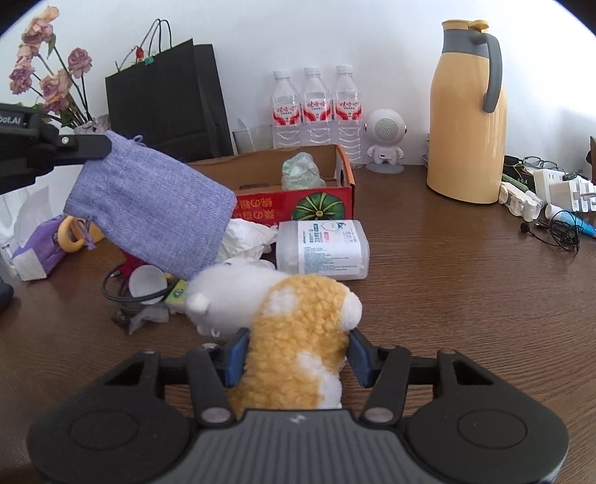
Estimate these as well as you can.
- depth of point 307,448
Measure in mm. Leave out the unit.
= 47
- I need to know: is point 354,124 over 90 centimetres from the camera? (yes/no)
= No
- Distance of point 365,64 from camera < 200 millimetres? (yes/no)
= No
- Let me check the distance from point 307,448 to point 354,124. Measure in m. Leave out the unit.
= 0.561
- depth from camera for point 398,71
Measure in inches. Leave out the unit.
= 17.8
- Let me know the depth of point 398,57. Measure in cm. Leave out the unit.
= 43.3
